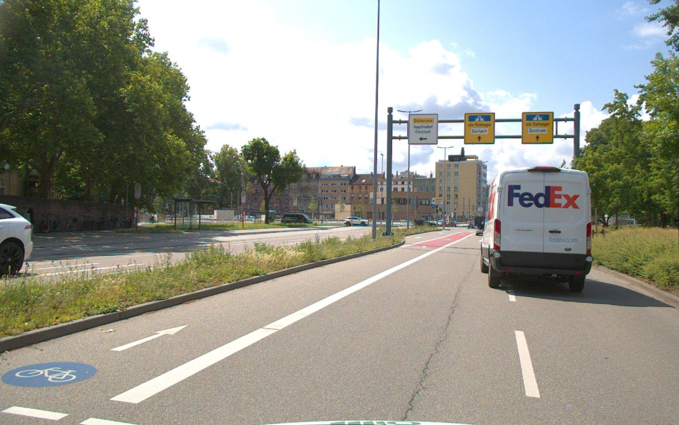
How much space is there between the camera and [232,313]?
8.18 meters

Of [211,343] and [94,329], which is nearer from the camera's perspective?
[211,343]

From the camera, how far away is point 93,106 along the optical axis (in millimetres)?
32300

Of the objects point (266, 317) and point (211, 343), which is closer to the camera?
point (211, 343)

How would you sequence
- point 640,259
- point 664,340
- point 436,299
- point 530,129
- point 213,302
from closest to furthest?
point 664,340
point 213,302
point 436,299
point 640,259
point 530,129

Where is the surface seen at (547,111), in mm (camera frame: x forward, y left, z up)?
(32743, -11593, 5334)

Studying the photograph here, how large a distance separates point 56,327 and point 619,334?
23.1ft

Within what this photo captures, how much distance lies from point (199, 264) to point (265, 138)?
63112mm

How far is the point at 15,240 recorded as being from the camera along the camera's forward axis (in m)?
13.3

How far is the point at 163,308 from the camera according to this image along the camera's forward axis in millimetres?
8242

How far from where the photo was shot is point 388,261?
60.6ft

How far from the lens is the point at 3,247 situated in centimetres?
1285

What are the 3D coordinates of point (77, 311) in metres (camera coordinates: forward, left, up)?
(7.07, 3.31, -1.21)

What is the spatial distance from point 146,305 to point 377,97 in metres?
23.0

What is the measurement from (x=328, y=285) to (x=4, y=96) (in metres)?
23.1

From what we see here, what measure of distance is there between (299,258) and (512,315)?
24.1ft

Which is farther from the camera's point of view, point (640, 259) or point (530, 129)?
point (530, 129)

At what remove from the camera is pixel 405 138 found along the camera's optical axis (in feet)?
112

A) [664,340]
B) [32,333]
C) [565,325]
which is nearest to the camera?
[32,333]

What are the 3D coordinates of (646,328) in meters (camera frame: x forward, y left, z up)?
(8.18, -4.32, -1.62)

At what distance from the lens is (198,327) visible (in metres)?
7.15

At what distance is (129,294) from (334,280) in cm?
487

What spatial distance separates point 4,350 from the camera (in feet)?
18.3
